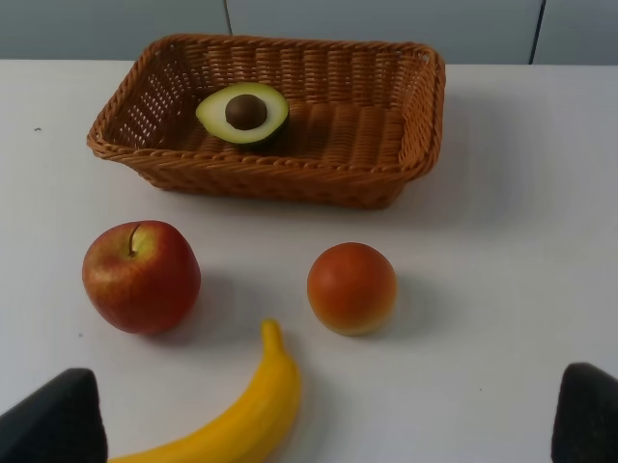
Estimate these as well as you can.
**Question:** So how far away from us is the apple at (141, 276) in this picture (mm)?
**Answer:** 394 millimeters, roughly.

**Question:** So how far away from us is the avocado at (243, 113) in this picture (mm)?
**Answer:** 549 millimeters, roughly.

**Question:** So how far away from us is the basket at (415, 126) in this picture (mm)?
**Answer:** 546 millimeters, roughly.

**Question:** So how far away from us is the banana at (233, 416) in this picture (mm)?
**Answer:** 359 millimeters, roughly.

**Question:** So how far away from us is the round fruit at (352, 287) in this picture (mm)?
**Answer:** 403 millimeters, roughly.

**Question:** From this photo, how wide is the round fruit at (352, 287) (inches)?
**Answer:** My estimate is 2.5 inches.

